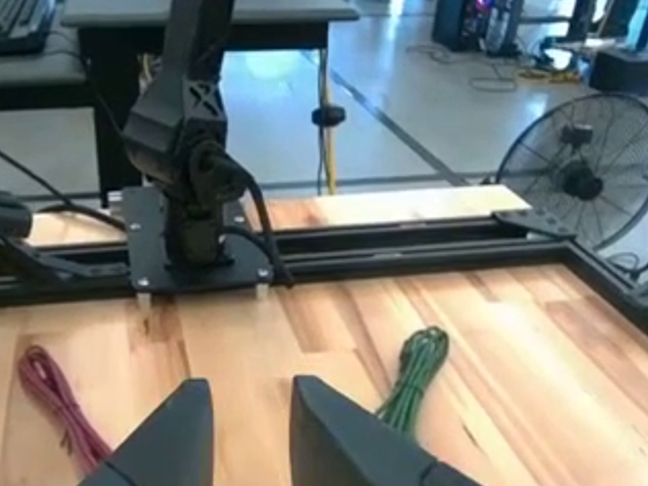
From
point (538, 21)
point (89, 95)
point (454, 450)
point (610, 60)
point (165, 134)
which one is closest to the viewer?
point (454, 450)

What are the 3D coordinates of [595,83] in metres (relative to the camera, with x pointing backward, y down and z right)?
(-4.270, -0.909, 1.522)

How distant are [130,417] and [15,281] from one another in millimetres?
195

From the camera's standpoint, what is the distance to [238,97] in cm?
397.6

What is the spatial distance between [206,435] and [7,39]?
3.713 ft

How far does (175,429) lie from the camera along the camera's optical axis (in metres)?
0.08

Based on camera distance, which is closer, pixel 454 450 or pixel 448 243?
pixel 454 450

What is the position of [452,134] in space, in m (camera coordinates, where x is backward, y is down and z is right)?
(-3.652, -0.550, 0.630)

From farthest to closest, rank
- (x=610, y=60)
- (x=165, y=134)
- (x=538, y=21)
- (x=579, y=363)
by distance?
(x=538, y=21) > (x=610, y=60) > (x=579, y=363) > (x=165, y=134)

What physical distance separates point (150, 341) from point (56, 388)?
95mm

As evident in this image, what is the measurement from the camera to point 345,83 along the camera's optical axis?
14.454ft

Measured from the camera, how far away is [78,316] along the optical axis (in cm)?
54.8

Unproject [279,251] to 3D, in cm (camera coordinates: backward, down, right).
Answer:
(-65.8, 0.8, -4.5)

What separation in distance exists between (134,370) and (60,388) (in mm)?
63

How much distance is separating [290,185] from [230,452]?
99.98 inches

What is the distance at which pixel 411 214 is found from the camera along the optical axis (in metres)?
0.76

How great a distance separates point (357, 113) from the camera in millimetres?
3879

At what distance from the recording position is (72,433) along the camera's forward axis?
416 millimetres

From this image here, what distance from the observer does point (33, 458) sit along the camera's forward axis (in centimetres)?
40.4

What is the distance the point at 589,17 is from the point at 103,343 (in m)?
4.67

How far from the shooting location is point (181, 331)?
0.55m

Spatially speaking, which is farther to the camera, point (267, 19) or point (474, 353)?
point (267, 19)

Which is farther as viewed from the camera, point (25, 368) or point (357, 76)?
point (357, 76)
